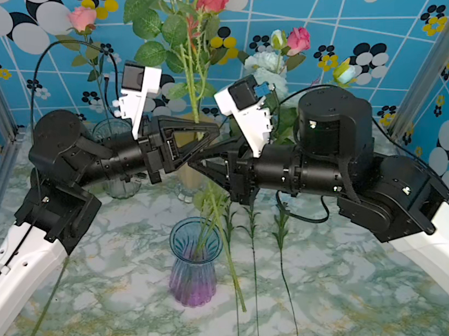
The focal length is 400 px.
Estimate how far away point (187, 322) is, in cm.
86.4
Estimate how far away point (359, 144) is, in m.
0.413
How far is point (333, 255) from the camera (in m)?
0.970
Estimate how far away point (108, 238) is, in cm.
100.1
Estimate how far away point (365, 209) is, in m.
0.408
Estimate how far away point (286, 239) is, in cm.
100.0
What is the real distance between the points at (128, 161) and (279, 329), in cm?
57.0
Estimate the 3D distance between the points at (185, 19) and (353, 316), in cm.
74.4
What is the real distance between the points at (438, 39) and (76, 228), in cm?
102.5
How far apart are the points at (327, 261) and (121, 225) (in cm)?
50.6
